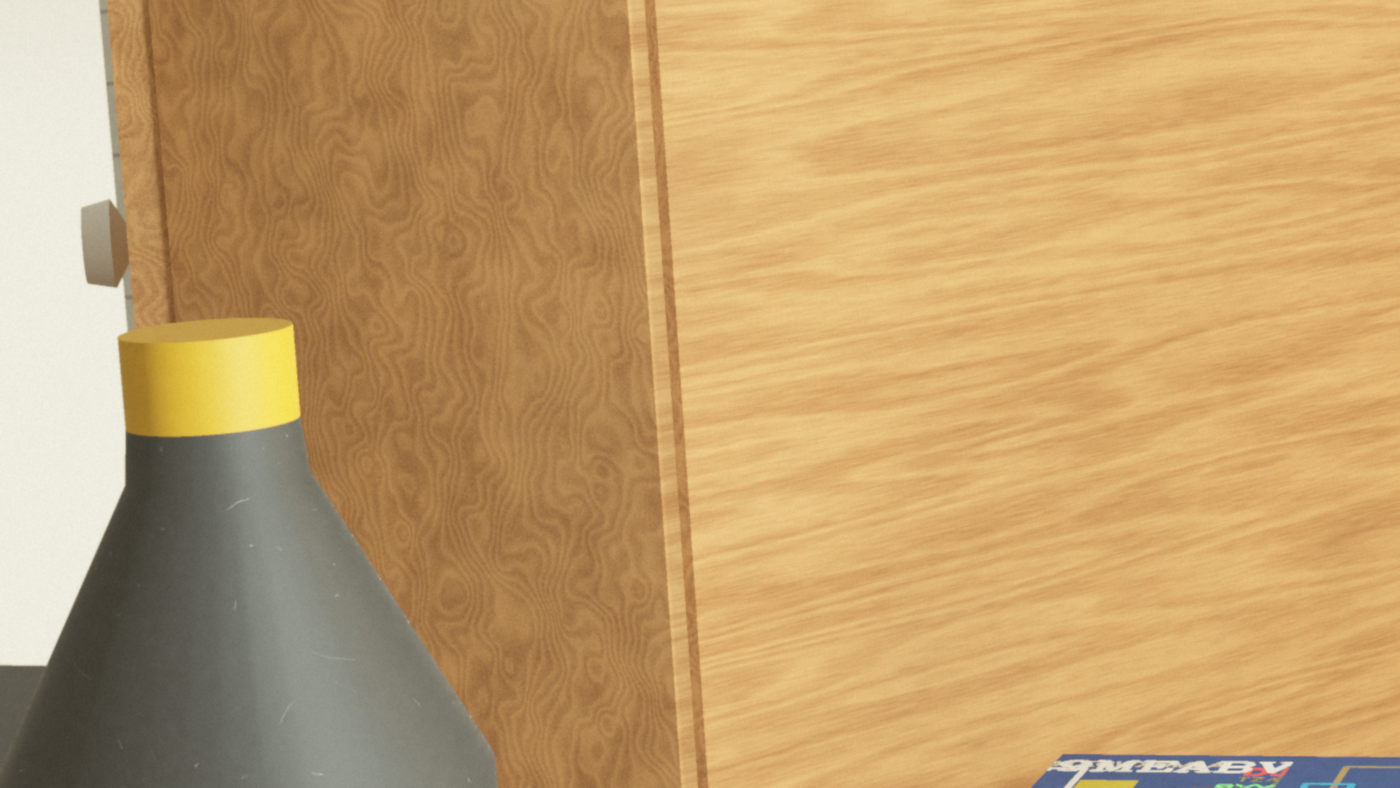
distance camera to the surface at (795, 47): 93.1 cm.
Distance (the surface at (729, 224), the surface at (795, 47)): 4.4 cm.
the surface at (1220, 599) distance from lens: 104.3 cm.
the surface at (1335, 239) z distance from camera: 106.5 cm.
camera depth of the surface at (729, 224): 92.1 cm.
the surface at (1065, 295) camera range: 99.7 cm.
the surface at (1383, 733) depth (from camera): 109.2 cm.
